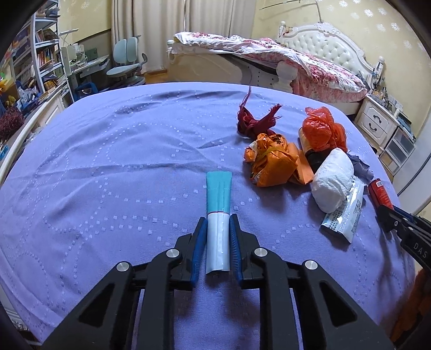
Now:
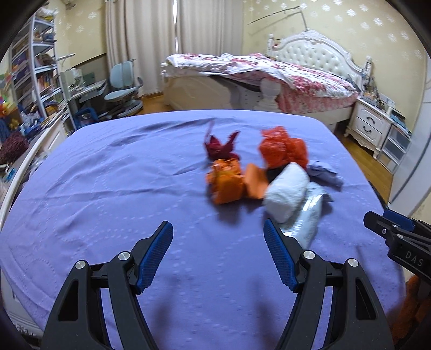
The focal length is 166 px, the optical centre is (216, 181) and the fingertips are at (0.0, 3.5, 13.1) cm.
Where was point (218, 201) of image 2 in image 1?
[262, 184]
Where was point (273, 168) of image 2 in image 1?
[315, 151]
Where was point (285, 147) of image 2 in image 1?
[330, 130]
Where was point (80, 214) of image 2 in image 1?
[76, 195]
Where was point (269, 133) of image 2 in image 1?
[315, 113]
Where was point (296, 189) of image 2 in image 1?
[347, 177]
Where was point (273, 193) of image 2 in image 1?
[327, 178]
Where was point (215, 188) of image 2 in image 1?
[258, 167]
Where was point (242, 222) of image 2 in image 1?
[289, 210]
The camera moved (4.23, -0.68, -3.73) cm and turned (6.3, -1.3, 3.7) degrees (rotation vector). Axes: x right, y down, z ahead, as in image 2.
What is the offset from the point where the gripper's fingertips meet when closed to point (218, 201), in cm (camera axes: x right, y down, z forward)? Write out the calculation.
Same point in image 1: (262, 184)
Lens distortion: small
Without the rotation = (262, 184) rotated by (-6.3, 1.3, -3.7) degrees = (267, 199)
Parallax in x = 267 - 218 = 49 px
Pixels from centre = 267 - 216 = 51 px
Depth = (focal length · move right - pixels from centre · move ahead) / parallax = (166 · 4.23 - 51 · (-3.73)) / 49 = (702.18 - (-190.23)) / 49 = 892.41 / 49 = 18.2 cm
Right of the camera = (x - centre x) · depth / focal length = (218 - 216) · 18.2 / 166 = 0.2 cm
Down from the camera = (y - centre y) · depth / focal length = (201 - 181) · 18.2 / 166 = 2.2 cm
Offset = (right, down, depth) - fingertips = (0.2, 2.2, 18.2) - (0.0, 3.5, 13.1) = (0.2, -1.3, 5.1) cm
Between the fingers? no
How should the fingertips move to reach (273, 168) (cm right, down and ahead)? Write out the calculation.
Same point in image 1: (315, 151)
Lens distortion: too large to triangulate
Estimated depth ≈ 19.5 cm
Right of the camera ≈ 7.0 cm
Down from the camera ≈ -1.6 cm
Offset = (right, down, depth) - fingertips = (7.0, -1.6, 19.5) - (0.0, 3.5, 13.1) = (7.0, -5.1, 6.4) cm
Between the fingers? no
